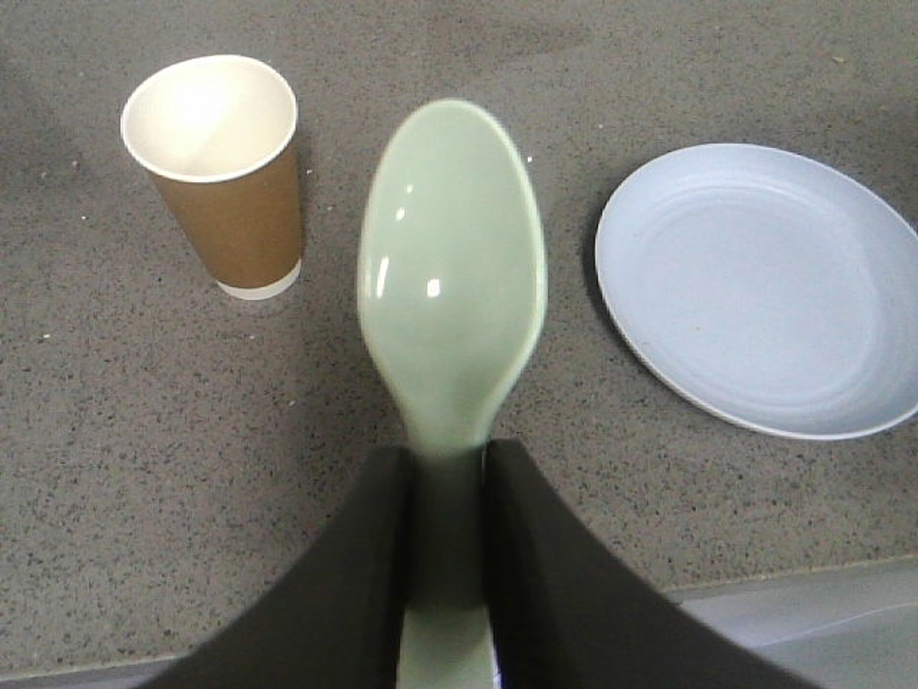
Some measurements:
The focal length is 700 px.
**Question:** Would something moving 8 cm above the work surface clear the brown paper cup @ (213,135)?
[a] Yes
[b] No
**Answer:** [b]

